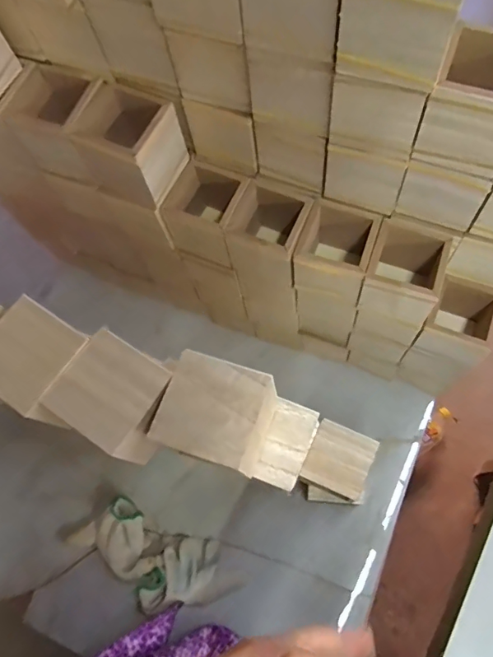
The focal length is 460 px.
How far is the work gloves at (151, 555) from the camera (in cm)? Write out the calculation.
Opposite edges: (67, 537), (201, 601)
Actual size ≈ 25.3 cm
Size in the image = √((201 − 67)² + (601 − 537)²) = 148 px
Distance = focal length × actual size / size in the image = 460 × 25.3 / 148 = 78.6 cm
